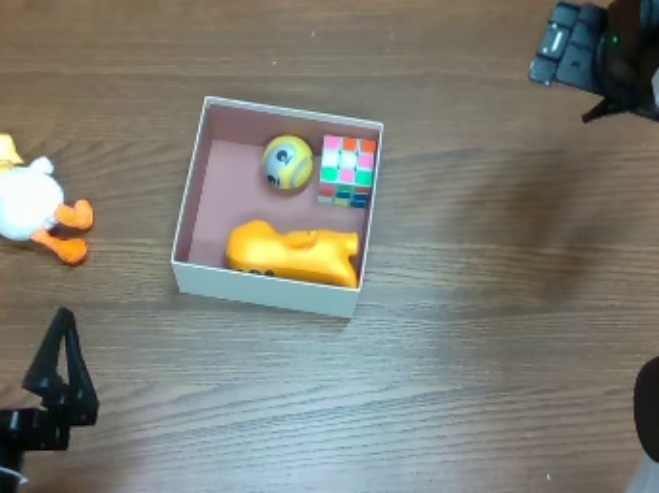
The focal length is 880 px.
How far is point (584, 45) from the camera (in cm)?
72.0
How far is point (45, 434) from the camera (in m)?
0.636
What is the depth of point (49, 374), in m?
0.618
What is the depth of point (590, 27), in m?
0.719
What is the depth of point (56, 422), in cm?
65.3
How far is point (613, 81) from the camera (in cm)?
68.2
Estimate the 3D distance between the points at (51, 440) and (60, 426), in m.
0.017
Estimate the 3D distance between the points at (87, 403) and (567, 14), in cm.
50.4
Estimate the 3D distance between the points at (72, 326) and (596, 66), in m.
0.459
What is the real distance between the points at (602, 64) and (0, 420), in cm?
51.8
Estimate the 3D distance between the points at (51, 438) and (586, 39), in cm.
52.6
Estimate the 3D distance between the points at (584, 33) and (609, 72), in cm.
6.7
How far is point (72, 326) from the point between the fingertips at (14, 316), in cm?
5.4
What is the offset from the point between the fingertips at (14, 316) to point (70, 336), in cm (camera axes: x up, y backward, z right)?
-1.4, 2.3, 5.0
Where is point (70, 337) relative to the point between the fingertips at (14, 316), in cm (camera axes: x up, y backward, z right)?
-1.5, 2.4, 5.0
